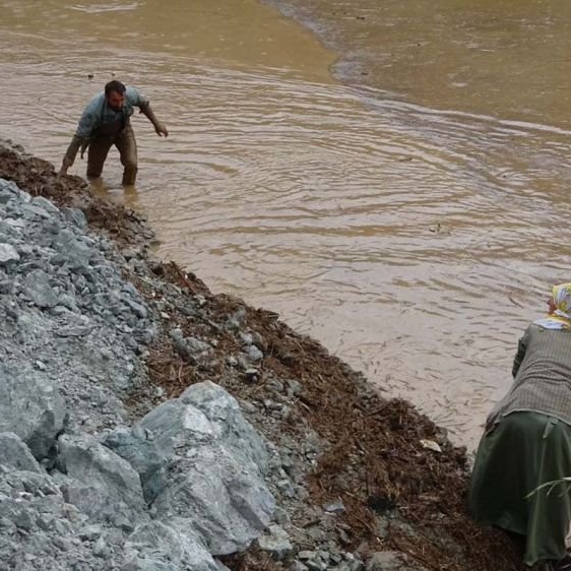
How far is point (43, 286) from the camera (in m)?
5.957
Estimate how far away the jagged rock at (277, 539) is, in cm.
457.0
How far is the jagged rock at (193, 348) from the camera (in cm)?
621.9
